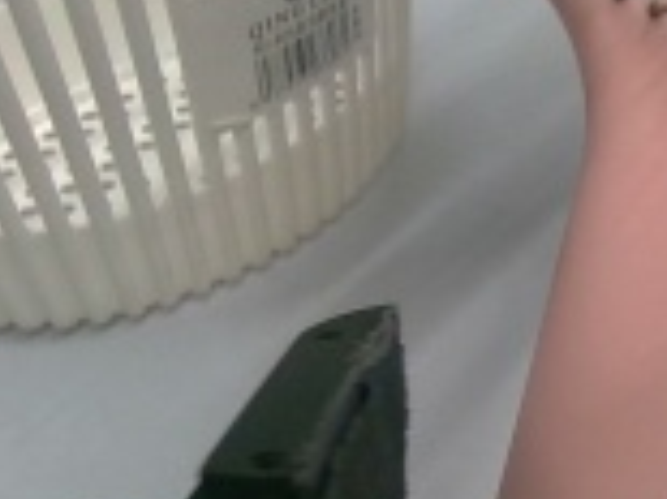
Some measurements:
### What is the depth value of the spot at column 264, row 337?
It's about 0.220 meters away.

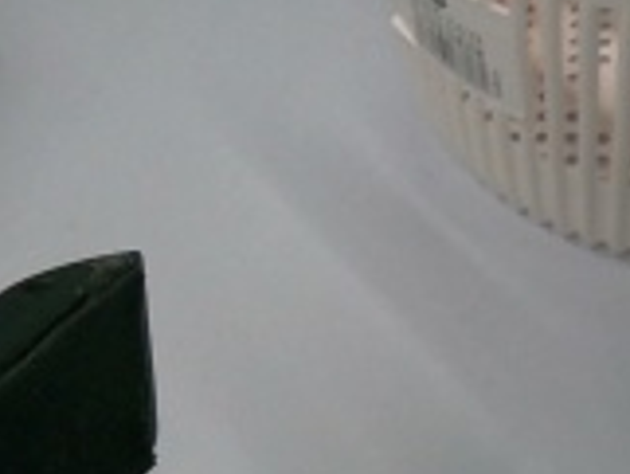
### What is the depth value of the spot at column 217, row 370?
It's about 0.221 meters away.

